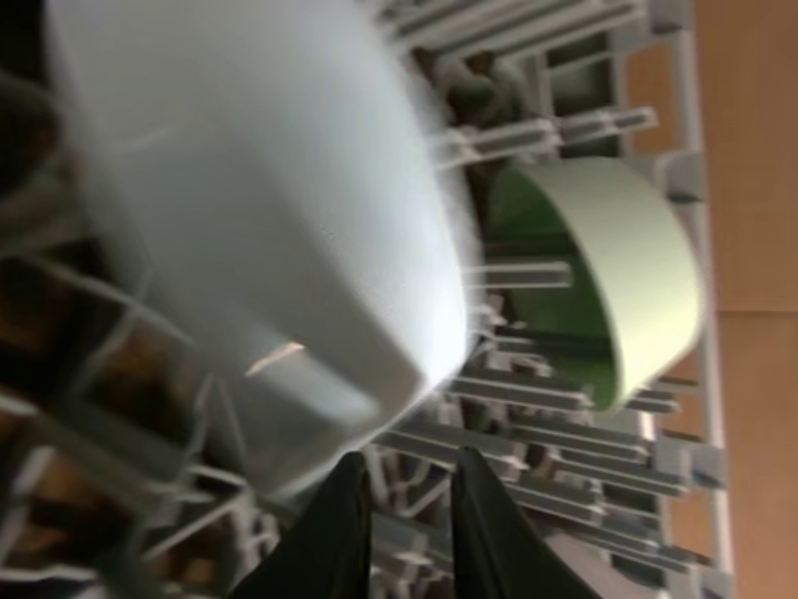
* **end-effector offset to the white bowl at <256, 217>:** Left 39mm, up 30mm and forward 71mm
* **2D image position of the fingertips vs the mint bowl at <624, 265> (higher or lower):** Lower
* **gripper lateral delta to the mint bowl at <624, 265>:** Right 83mm
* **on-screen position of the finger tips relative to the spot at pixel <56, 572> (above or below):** Above
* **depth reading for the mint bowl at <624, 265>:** 203mm
